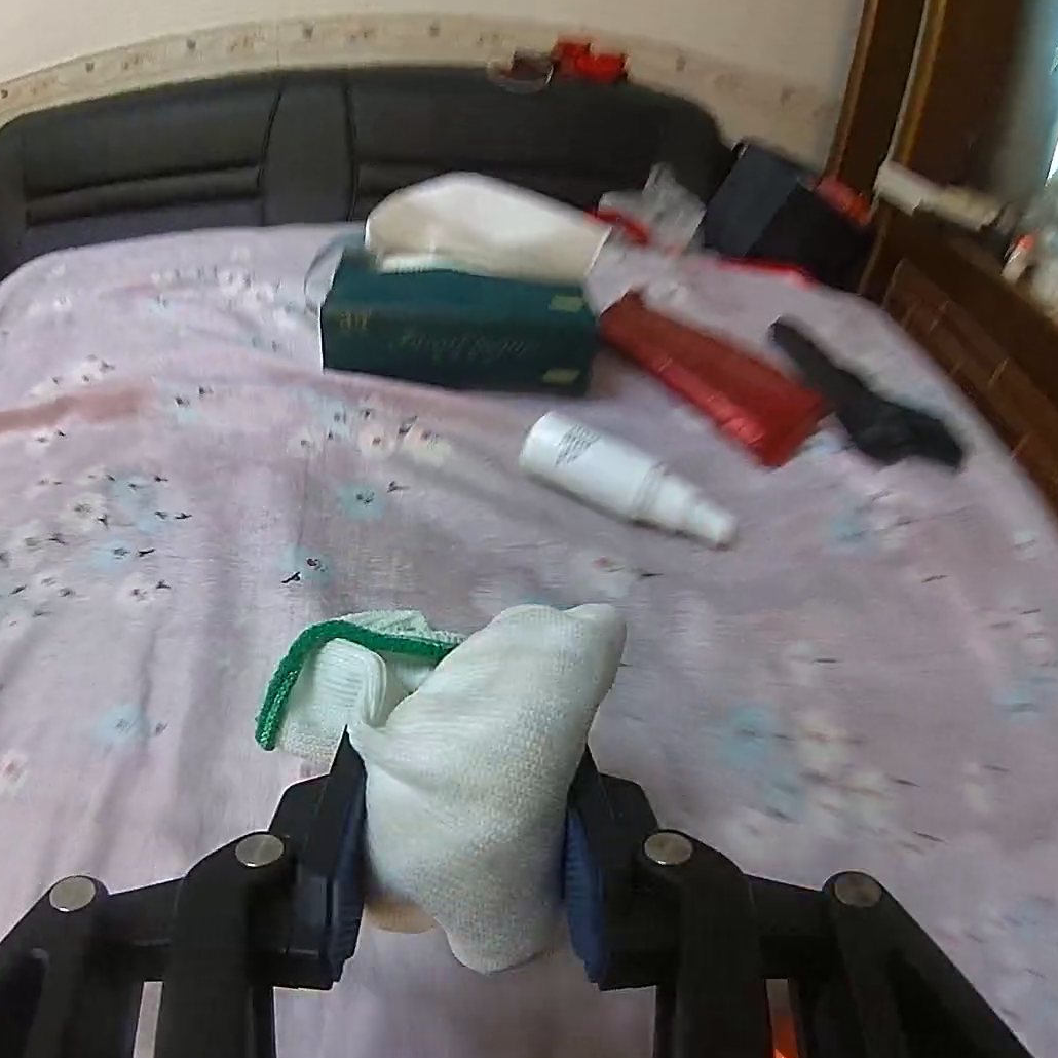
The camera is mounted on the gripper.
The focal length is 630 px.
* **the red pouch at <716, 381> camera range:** 34.1 cm
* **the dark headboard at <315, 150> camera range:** 106.6 cm
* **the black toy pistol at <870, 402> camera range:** 34.7 cm
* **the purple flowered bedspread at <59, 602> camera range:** 21.7 cm
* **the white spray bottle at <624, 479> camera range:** 26.3 cm
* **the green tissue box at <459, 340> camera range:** 30.5 cm
